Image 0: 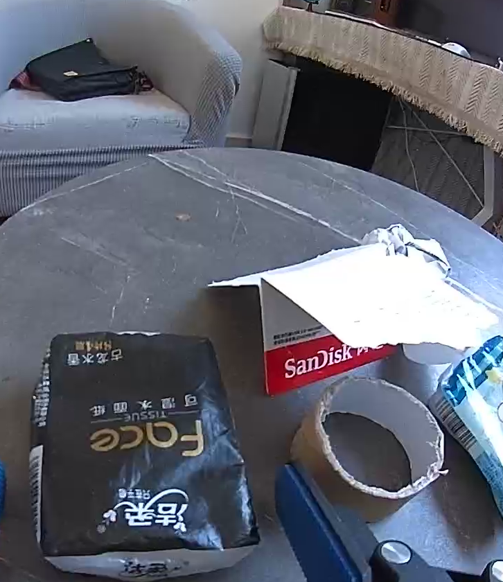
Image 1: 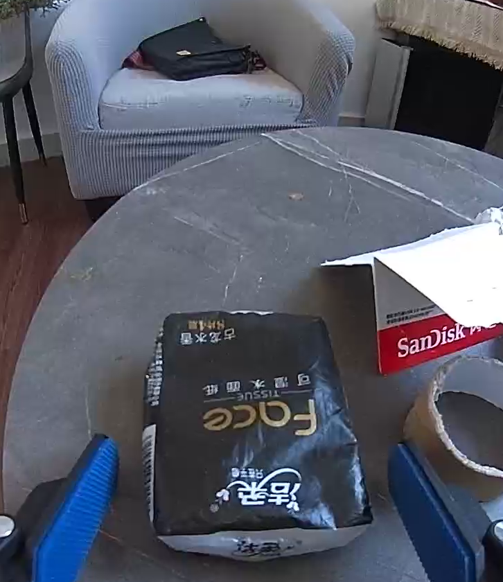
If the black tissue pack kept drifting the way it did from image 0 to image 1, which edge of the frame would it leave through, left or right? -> right
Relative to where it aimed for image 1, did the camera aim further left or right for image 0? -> right
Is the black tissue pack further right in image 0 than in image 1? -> no
